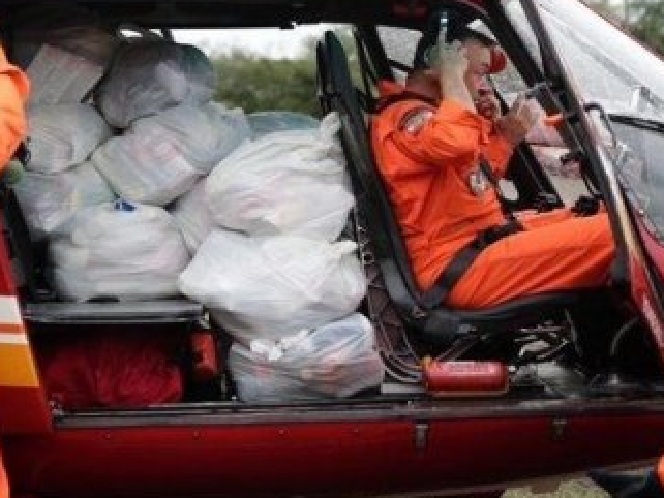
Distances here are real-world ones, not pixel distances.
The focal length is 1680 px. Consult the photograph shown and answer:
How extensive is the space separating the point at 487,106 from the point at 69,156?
1515mm

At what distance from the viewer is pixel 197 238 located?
19.3 feet

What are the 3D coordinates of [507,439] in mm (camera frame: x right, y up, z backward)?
(573, -619, -5540)

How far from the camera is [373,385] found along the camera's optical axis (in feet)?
18.4

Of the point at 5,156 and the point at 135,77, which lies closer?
the point at 5,156

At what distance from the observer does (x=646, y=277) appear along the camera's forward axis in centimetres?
496

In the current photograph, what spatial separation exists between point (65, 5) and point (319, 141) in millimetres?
1050

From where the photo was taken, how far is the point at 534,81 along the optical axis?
547 centimetres

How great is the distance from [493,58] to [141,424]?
1767 mm

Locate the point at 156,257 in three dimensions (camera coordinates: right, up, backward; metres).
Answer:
(-0.60, -0.03, -5.75)

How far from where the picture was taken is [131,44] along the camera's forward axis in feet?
20.1

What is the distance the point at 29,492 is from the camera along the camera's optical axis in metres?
5.54

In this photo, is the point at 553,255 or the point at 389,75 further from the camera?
the point at 389,75

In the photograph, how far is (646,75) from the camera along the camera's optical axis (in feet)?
19.3

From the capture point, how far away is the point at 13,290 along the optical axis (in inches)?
205

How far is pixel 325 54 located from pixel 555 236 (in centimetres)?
113

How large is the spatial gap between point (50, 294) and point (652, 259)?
2022 millimetres

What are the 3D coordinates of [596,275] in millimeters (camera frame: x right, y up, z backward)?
(896, -90, -5730)

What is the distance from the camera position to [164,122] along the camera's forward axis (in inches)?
234

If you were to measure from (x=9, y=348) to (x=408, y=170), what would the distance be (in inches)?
60.3
